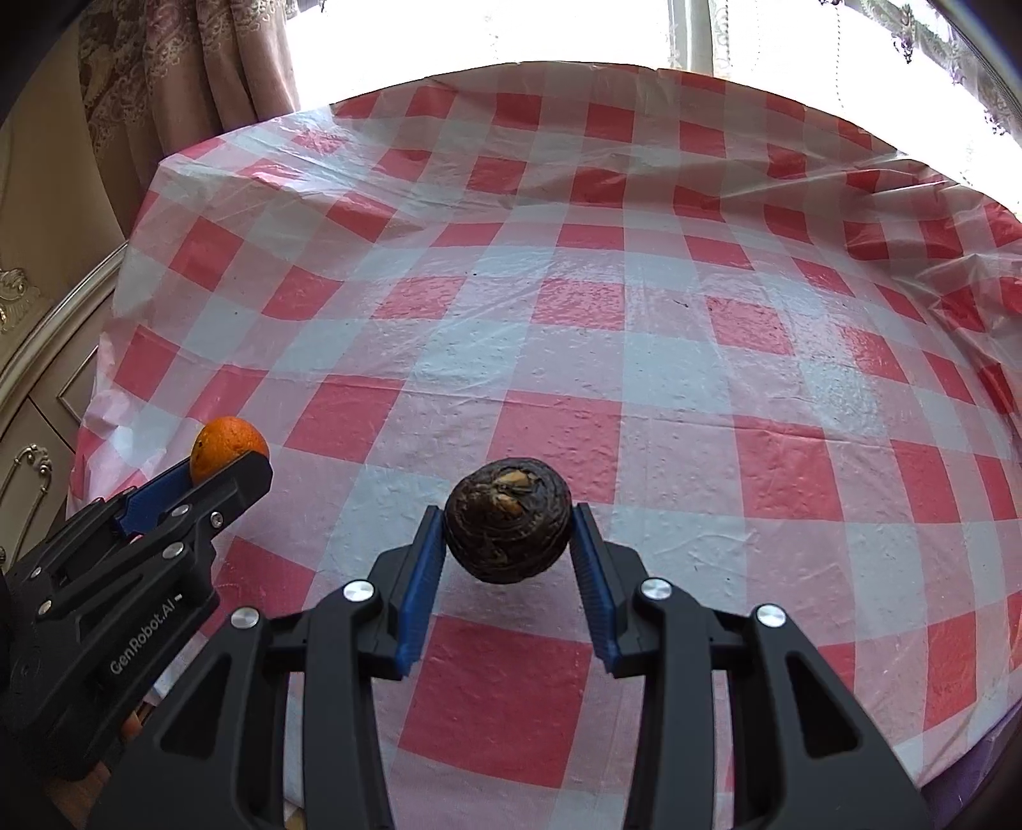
If a laser pointer's dot moved from the dark brown wrinkled round fruit near <505, 514> to the small orange fruit near <225, 439> on a screen displaying this picture, would it travel right or left?
=> left
If the robot pushed the small orange fruit near <225, 439> sideways toward the dark brown wrinkled round fruit near <505, 514>, would it push to the left or right, as seen by the camera?
=> right
